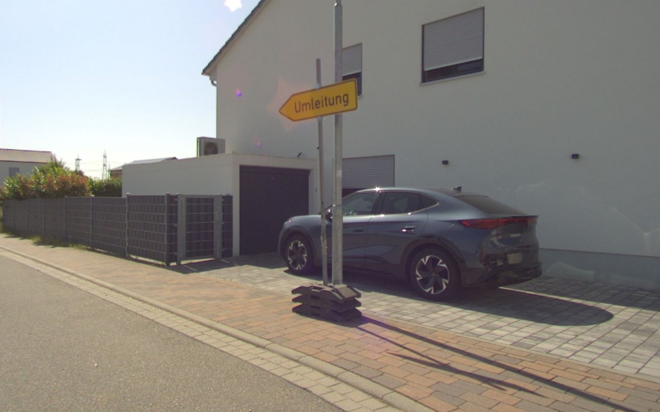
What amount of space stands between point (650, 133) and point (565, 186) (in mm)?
1490

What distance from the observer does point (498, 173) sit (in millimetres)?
9961

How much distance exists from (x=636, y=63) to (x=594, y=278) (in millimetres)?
3607

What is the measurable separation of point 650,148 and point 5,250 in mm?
15556

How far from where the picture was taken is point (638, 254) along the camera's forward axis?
28.0 ft

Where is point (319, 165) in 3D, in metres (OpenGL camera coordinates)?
(-0.30, 1.09, -13.11)

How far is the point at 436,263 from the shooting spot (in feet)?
22.4

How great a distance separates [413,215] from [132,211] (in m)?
7.02

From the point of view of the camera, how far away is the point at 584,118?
898cm

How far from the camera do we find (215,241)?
411 inches

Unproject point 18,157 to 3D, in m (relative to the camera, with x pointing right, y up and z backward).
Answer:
(-40.27, 6.11, -57.31)

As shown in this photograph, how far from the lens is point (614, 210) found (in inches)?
344

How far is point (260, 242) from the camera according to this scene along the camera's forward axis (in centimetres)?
1176

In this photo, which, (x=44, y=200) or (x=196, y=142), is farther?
(x=44, y=200)

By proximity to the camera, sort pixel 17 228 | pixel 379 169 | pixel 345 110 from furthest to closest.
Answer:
pixel 17 228 → pixel 379 169 → pixel 345 110

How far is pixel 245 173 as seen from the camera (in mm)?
11467

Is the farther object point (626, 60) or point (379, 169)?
point (379, 169)

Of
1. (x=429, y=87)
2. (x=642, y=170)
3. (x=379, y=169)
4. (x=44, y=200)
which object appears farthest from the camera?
(x=44, y=200)

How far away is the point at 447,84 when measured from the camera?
35.0 feet

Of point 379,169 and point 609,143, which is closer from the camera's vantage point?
point 609,143

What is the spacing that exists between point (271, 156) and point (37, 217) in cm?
1099

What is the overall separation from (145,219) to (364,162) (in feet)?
18.1

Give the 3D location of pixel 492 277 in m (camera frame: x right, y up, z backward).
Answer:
(2.05, -0.89, -6.37)
